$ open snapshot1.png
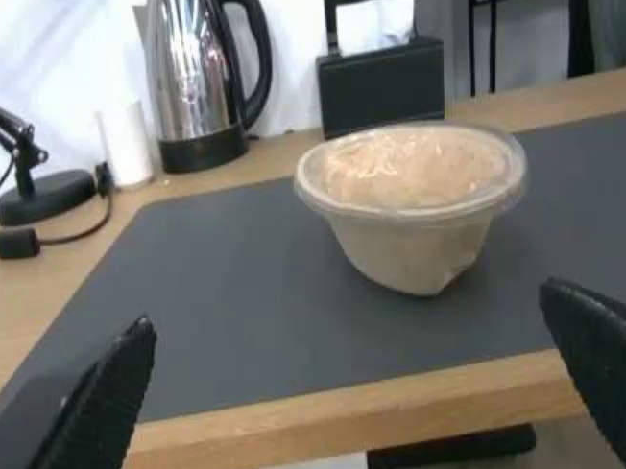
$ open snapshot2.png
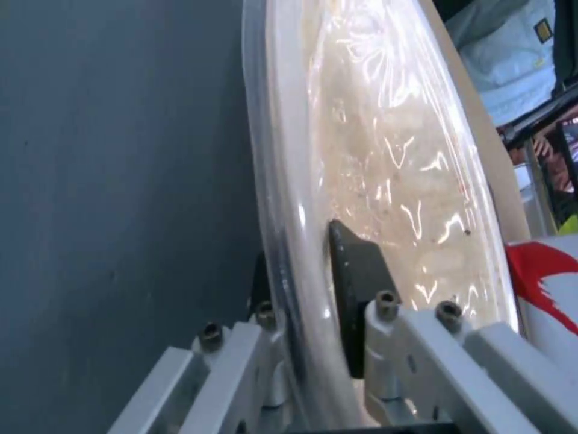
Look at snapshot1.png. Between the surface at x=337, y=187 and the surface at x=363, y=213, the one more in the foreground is the surface at x=363, y=213.
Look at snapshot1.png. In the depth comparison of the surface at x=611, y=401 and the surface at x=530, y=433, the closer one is the surface at x=611, y=401.
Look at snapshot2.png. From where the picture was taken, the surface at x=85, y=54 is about 0.105m away.
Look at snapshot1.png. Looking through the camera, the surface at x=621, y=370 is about 0.092m away.
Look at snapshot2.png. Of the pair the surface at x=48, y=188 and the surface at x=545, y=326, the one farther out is the surface at x=545, y=326.
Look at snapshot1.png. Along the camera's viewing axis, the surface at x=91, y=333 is 0.370m out.
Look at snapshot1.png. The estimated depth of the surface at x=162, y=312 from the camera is 0.379m.
